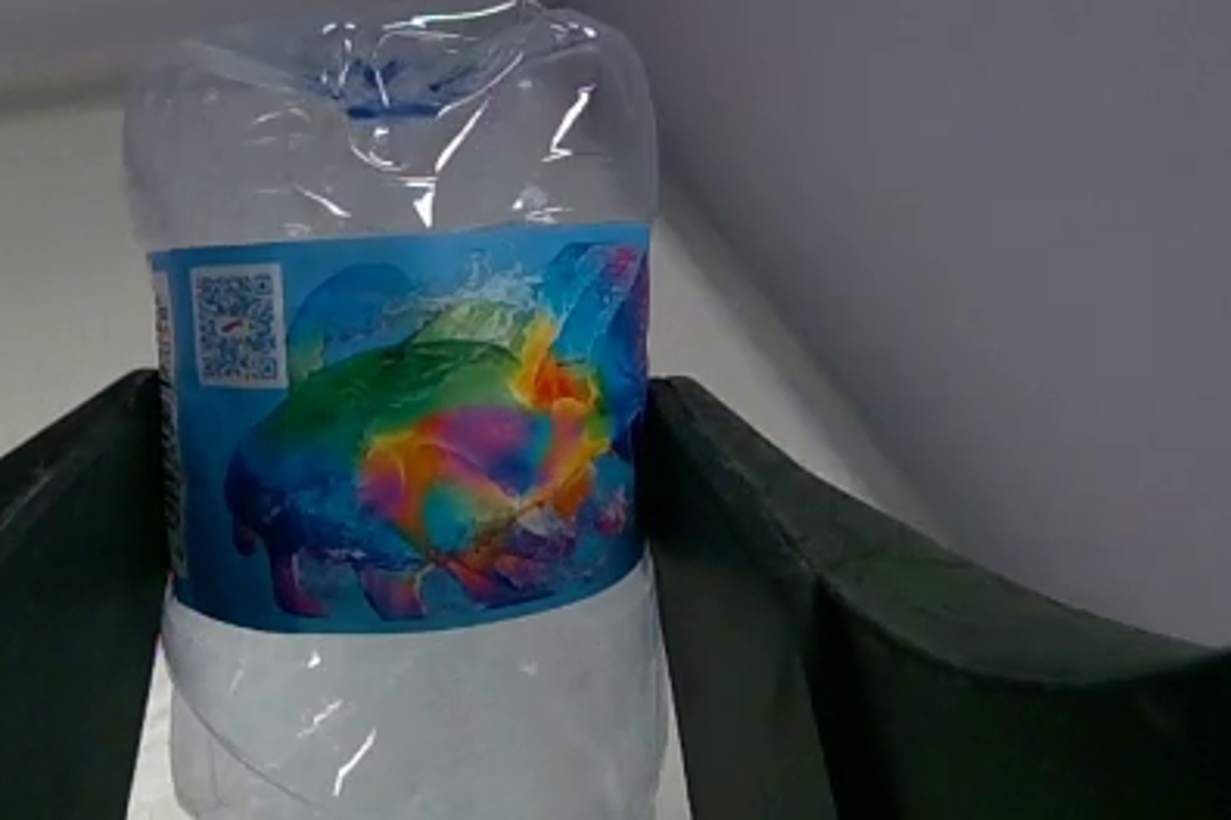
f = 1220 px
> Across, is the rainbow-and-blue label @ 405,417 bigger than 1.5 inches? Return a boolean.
true
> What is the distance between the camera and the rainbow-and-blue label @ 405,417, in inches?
4.5 inches
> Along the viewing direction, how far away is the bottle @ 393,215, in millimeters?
120 millimeters
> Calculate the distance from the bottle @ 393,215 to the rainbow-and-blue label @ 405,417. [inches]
0.8 inches
